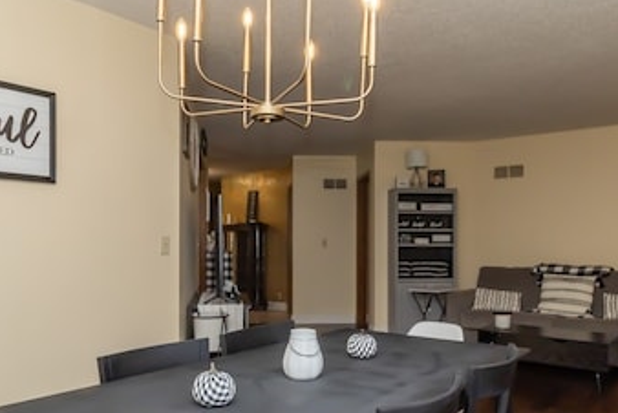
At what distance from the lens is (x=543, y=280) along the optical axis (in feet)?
17.9

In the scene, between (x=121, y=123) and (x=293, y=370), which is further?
(x=121, y=123)

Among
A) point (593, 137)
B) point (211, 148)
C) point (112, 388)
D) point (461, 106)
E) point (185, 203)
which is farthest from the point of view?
point (211, 148)

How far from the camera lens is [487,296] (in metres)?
5.55

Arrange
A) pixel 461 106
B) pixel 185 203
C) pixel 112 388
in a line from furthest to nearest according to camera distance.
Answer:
pixel 461 106 → pixel 185 203 → pixel 112 388

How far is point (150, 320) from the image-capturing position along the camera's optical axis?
2.99 meters

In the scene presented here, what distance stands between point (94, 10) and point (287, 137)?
3508 mm

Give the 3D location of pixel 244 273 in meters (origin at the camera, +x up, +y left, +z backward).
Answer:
(-1.10, 1.06, -8.86)

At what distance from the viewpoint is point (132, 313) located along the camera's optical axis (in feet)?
9.49

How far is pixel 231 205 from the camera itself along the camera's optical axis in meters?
9.59

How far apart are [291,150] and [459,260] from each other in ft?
7.95

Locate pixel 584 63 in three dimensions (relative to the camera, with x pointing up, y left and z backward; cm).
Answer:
(89, -173, -371)

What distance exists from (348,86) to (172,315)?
2.12 m

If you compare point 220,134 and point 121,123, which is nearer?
point 121,123

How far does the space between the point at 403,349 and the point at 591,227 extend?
4.26 m

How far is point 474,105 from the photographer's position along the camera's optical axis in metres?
4.78

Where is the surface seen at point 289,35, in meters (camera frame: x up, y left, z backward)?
(0.92, 0.11, -3.15)

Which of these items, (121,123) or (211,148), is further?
(211,148)

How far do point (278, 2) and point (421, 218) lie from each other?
3.87 m

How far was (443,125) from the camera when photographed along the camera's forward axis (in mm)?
5558

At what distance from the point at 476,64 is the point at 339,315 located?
165 inches

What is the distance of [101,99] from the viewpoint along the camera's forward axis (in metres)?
2.82

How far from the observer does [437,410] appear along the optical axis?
1253 millimetres
